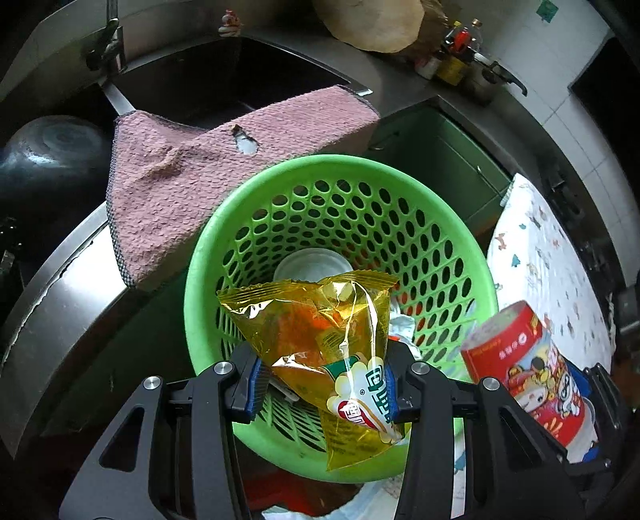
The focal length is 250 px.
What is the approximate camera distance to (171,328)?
237mm

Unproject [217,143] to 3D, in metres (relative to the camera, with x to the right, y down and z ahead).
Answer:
(-0.107, -0.118, 0.216)

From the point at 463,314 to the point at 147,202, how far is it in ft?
1.067

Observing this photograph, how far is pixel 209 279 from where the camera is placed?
14.8 cm

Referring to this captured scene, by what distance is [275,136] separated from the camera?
0.795 ft

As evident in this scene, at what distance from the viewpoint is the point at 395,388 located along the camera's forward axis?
0.071 meters

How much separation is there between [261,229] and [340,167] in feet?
0.305

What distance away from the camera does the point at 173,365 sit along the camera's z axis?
272mm

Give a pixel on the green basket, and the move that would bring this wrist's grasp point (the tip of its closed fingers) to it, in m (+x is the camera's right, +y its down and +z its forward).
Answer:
(340, 256), offset (0.024, -0.038, 0.190)

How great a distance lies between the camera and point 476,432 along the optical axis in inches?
2.04

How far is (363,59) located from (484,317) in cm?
61.7

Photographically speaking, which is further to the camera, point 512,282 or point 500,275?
point 500,275

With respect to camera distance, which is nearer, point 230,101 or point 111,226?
point 111,226

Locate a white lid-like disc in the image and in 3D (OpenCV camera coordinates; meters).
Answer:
(312, 264), at (-0.012, 0.007, 0.314)

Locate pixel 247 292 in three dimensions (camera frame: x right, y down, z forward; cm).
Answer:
(-2.9, 1.3, 9.0)

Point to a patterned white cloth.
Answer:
(548, 272)

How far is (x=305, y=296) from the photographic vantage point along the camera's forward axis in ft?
0.293

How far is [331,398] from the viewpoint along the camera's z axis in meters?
0.078

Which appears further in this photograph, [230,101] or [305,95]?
[230,101]

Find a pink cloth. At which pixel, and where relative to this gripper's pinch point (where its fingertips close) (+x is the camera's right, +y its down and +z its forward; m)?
(200,168), offset (-0.113, -0.119, 0.069)

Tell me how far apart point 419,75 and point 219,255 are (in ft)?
2.462

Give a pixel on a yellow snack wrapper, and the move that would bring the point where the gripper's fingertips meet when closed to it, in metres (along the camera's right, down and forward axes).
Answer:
[320, 340], offset (0.000, -0.006, -0.047)
